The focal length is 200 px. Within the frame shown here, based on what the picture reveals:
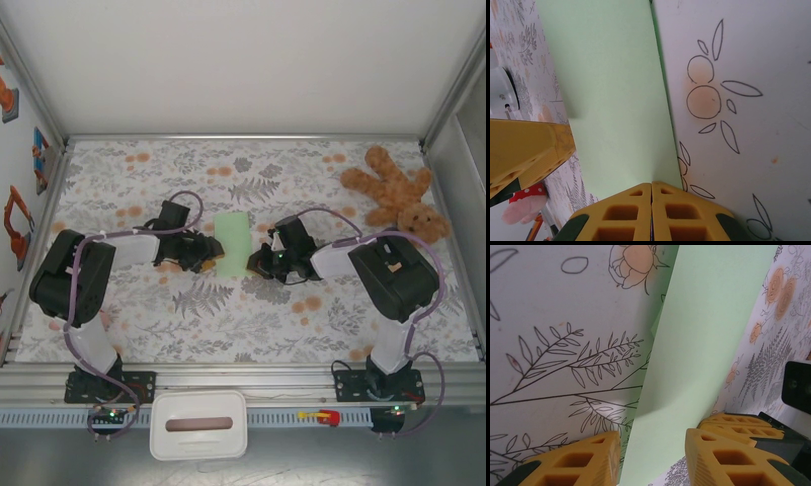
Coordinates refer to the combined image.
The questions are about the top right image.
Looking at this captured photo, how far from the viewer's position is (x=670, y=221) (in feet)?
0.199

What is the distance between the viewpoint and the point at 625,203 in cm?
7.2

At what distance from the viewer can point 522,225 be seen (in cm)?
61.9

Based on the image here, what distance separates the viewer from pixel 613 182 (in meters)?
0.128

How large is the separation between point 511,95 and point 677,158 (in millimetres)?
389

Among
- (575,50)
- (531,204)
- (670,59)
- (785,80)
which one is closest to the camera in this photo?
(785,80)

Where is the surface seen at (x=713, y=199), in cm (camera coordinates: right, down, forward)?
(2.2, 2.8, 7.0)

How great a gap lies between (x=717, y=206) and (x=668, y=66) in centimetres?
5.2

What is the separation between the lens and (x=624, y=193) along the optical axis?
0.080 metres

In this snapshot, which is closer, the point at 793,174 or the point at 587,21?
the point at 793,174

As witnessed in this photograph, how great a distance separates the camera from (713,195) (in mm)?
69

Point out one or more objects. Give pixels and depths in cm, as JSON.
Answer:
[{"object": "red-and-white toy", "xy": [523, 208], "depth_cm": 35.5}, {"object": "paper", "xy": [610, 90], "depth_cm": 10.0}]

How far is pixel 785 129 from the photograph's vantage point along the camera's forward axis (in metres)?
0.047

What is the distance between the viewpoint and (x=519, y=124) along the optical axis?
0.358 ft

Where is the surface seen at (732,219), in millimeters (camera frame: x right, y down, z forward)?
(25, 31, 61)

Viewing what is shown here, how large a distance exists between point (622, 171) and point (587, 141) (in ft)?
0.130

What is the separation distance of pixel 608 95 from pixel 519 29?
0.651ft

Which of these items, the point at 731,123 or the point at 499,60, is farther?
the point at 499,60
